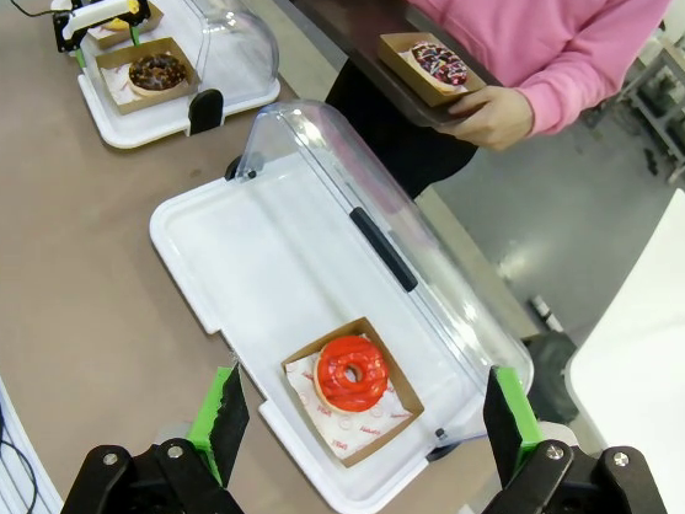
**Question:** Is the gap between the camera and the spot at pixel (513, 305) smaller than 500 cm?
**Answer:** Yes.

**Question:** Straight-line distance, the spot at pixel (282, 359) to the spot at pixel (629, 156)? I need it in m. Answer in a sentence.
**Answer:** The straight-line distance between the spot at pixel (282, 359) and the spot at pixel (629, 156) is 3.927 m.

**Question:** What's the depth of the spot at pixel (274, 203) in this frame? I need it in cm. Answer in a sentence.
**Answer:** The estimated depth of the spot at pixel (274, 203) from the camera is 62.3 cm.

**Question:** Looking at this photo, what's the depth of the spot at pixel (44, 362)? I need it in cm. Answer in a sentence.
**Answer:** The z-distance from the camera to the spot at pixel (44, 362) is 42.3 cm.

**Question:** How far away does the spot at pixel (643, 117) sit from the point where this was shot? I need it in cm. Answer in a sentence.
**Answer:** The spot at pixel (643, 117) has a depth from the camera of 396.2 cm.

